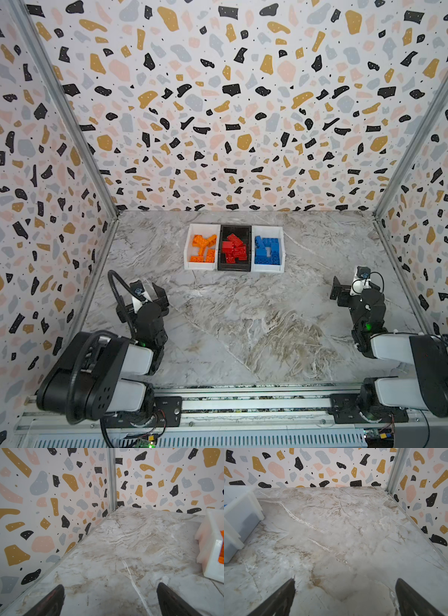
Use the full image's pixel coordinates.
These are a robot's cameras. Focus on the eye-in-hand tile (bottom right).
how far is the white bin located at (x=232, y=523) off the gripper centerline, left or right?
211 millimetres left.
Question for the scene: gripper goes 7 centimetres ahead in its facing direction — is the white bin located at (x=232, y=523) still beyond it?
Yes.
